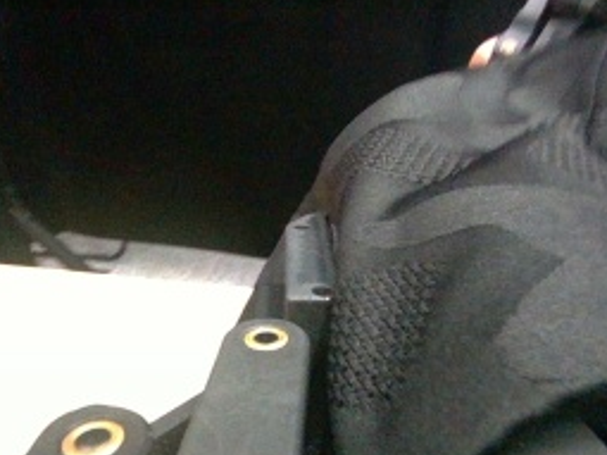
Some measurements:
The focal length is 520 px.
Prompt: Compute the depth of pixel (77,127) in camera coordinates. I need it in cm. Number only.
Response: 148.5

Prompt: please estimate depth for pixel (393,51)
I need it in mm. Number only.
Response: 1257

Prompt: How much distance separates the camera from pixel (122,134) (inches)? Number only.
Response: 58.2

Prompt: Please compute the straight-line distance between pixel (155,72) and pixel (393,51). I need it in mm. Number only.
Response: 622

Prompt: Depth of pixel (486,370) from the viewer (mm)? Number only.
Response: 64

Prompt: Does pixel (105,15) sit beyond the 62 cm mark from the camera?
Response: Yes.

